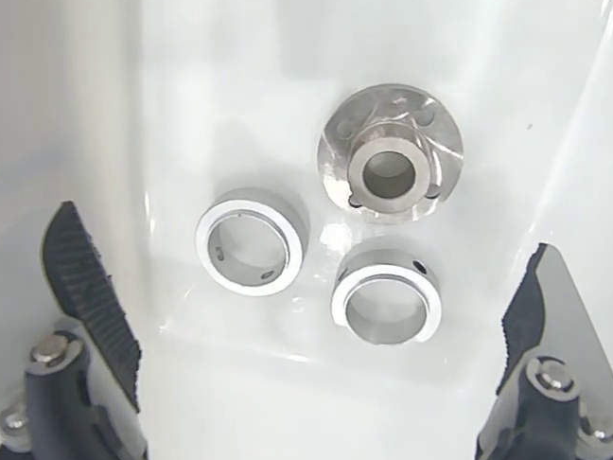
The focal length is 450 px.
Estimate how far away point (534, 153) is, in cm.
17.3
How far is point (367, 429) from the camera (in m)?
0.254
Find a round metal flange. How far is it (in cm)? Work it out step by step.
Position in the image: (390, 153)
Edge pixels: (328, 121), (453, 186)
Size in pixels = sqrt((453 - 328)^2 + (186 - 121)^2) = 141 px
Actual size: about 5.3 cm
Distance = focal length * actual size / size in pixels = 450 * 5.3 / 141 = 16.9 cm
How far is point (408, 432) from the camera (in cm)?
24.9
